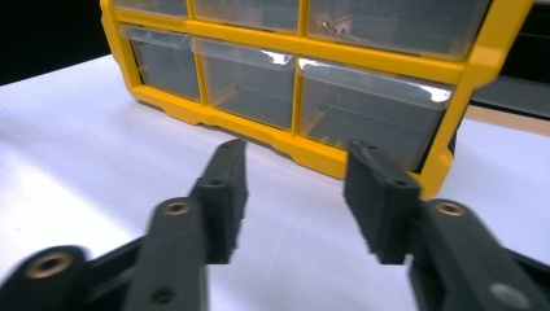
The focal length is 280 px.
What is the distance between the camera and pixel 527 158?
30.1 centimetres

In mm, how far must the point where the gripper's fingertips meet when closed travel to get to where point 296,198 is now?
142

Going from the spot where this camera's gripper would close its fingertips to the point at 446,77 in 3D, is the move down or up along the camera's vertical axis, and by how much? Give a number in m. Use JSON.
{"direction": "up", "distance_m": 0.057}

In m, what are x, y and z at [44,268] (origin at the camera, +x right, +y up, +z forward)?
(-0.046, -0.023, 0.056)

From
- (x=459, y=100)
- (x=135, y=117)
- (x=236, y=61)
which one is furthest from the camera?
(x=135, y=117)

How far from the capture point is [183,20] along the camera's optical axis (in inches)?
10.87

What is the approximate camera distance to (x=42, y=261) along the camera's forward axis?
0.187ft

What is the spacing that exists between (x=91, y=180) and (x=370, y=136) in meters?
0.26

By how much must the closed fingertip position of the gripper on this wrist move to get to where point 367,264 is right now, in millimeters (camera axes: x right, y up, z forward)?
(57, -71, 87)

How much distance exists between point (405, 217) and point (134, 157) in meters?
0.28

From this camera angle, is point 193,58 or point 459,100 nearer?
point 459,100

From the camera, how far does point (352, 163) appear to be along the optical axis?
0.330ft

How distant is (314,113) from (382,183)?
18.6 cm

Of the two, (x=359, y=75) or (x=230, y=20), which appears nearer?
(x=359, y=75)

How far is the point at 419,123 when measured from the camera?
0.695 feet

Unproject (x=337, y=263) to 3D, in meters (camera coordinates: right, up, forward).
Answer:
(0.045, -0.077, 0.200)

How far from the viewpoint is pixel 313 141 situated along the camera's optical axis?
274 millimetres

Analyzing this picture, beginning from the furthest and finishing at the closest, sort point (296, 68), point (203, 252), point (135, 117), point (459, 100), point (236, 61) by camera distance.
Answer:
point (135, 117) > point (236, 61) > point (296, 68) > point (459, 100) > point (203, 252)

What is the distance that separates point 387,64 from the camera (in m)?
0.20

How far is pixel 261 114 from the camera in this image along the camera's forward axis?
295mm

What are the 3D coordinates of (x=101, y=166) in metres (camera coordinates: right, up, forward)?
(-0.174, -0.011, 0.282)

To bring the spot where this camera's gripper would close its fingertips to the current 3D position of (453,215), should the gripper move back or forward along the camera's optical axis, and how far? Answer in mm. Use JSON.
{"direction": "back", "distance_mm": 45}

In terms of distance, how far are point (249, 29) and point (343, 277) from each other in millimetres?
214

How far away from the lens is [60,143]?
0.31 meters

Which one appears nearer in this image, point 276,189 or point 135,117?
point 276,189

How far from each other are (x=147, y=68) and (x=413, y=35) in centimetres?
30.8
